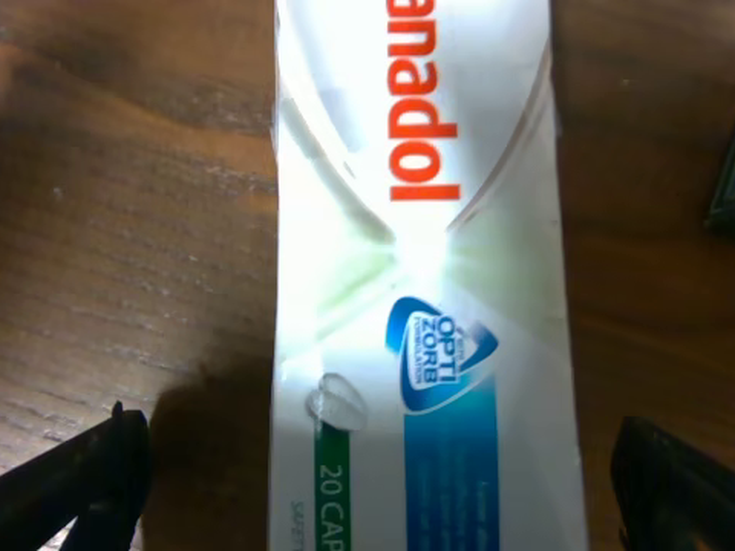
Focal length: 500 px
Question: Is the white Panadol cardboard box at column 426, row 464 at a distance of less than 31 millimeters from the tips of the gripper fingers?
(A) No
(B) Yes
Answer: B

